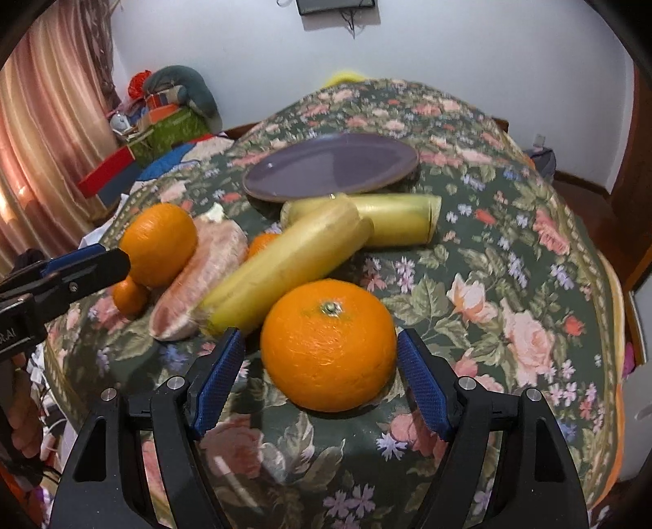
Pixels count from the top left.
Q: How far is point (484, 200) from where the picture was taken?
1: 0.66 metres
2: 0.37 metres
3: 0.20 metres
A: 3: 0.20 metres
Q: What distance separates point (218, 326) from the camera?
1: 0.05 metres
2: 0.12 metres
A: 2: 0.12 metres
Q: How far from the camera would you say point (368, 167) is?
1: 0.25 metres
2: 0.12 metres
A: 1: 0.25 metres
Q: Guess how far point (175, 366) is from the lens.
1: 0.09 metres
2: 0.13 metres
3: 0.29 metres
4: 0.19 metres
A: 2: 0.13 metres
Q: Could you estimate how far point (179, 296) is from the camera?
1: 0.05 metres
2: 0.08 metres
3: 0.15 metres
A: 3: 0.15 metres
